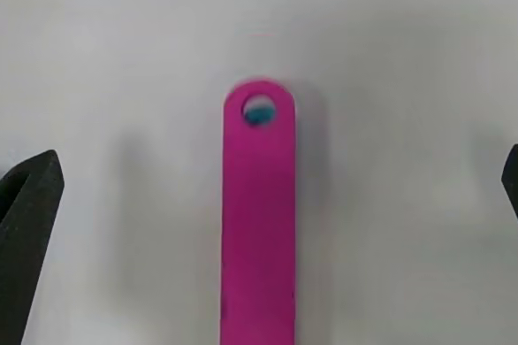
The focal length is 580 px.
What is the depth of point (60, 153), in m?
0.173
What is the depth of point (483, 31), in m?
0.163
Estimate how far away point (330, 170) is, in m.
0.162
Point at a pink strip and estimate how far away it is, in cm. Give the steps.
Pixel: (256, 292)
Endpoints: (221, 287), (296, 287)
Apparent size = 296 - 221 = 75 px
Physical size ≈ 2.0 cm
Distance from the camera = focal length · physical size / apparent size = 580 · 2.0 / 75 = 15.5 cm
